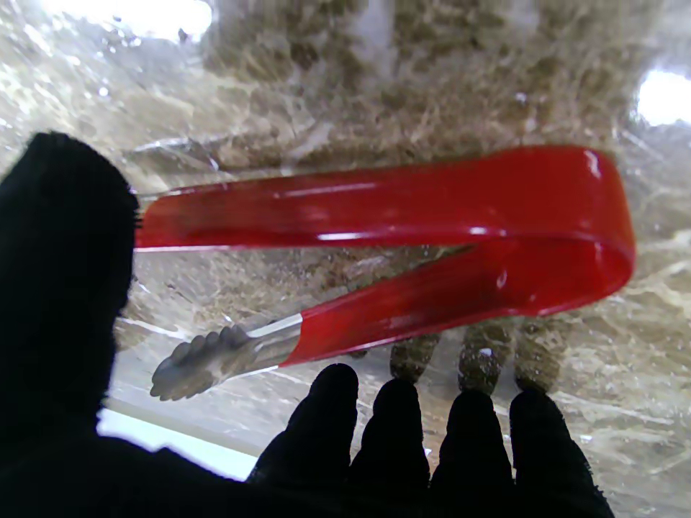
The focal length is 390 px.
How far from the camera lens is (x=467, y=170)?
0.268 feet

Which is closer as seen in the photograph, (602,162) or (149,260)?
(602,162)

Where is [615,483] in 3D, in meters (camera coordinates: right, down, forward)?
(0.158, 0.132, 0.217)

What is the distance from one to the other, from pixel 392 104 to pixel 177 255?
11.7cm

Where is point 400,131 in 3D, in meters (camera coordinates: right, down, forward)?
(0.013, -0.029, 0.090)

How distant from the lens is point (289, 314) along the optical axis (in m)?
0.175

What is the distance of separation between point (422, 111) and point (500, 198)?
2.6cm

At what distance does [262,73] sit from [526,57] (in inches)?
2.19

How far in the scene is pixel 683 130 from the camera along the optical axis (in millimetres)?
70

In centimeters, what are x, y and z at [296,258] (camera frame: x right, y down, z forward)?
(-1.7, 0.0, 14.0)

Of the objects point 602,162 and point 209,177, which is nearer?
point 602,162

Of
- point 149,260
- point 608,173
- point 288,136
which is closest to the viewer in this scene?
point 608,173

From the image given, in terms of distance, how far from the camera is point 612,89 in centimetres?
6.9

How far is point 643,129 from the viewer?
7.2 centimetres

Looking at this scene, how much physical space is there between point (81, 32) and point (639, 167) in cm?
13.0

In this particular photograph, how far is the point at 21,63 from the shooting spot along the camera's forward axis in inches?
4.43

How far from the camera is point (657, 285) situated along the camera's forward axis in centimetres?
9.9

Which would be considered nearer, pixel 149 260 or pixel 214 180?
pixel 214 180

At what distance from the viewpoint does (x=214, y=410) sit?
0.361m

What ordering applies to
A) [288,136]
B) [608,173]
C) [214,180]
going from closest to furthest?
[608,173] < [288,136] < [214,180]

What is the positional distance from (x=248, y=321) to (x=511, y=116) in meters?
0.152

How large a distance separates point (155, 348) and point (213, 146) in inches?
8.26

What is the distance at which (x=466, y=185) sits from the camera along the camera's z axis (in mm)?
80
